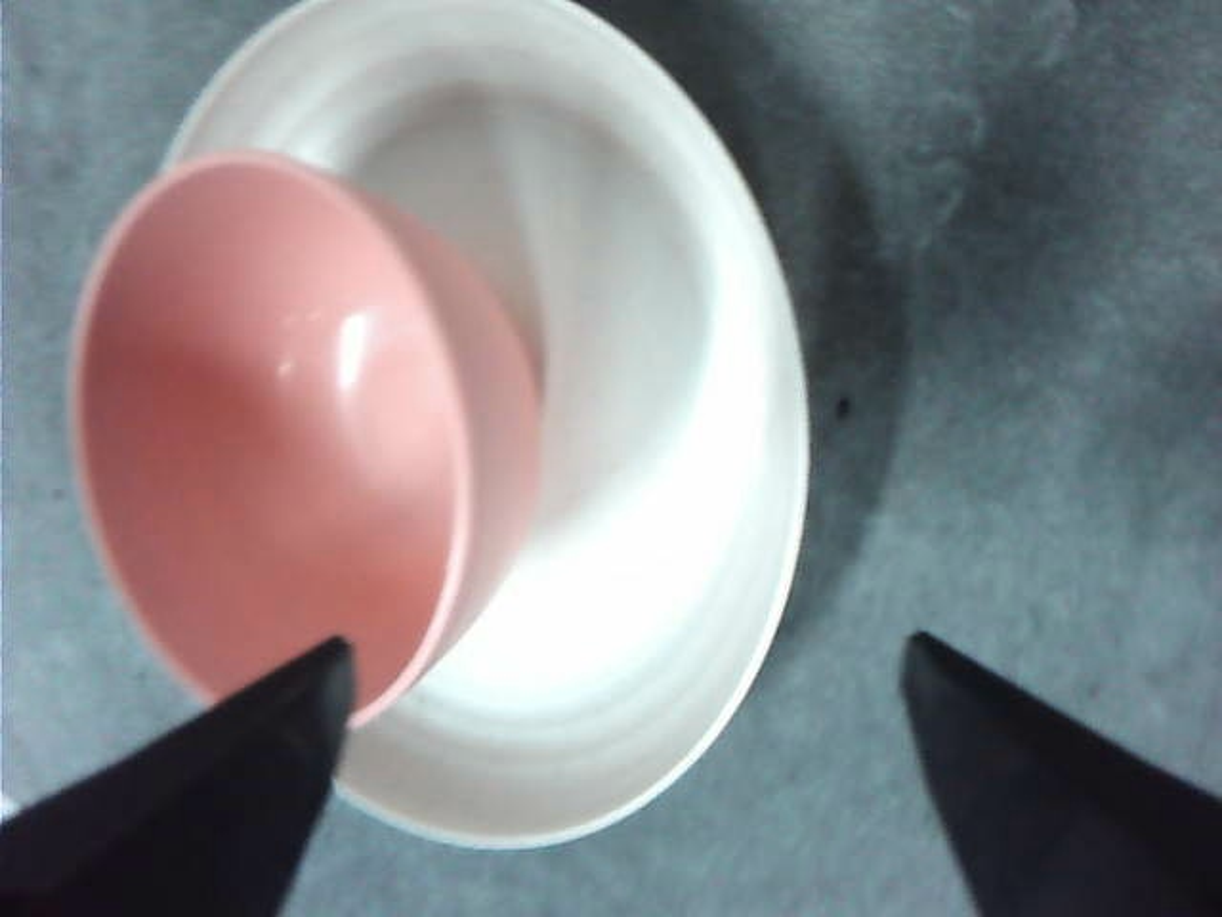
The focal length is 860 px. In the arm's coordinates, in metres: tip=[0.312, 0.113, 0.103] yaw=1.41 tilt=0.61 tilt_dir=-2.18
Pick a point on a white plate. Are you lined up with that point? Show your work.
White plate: at (516, 123)
Spot straight below the gripper: (774, 582)
Gap right in the picture ≈ -0.074 m
Gap up in the picture ≈ 0.098 m
Picture right, in the arm's axes = (cos(yaw), sin(yaw)) = (cos(1.41), sin(1.41)) = (0.160, 0.987)
Picture up, in the arm's axes = (-sin(yaw), cos(yaw)) = (-0.987, 0.160)
Move = gap right × picture right + gap up × picture up = -0.074 × (0.160, 0.987) + 0.098 × (-0.987, 0.160) = (-0.109, -0.057) m
Goal = tip + move = (0.312, 0.113) + (-0.109, -0.057) = (0.203, 0.056) m
Length of the move = √((-0.109)² + (-0.057)²) = 0.123 m
Lined up (within 0.02 m)? 0.123 ≥ 0.02, so no
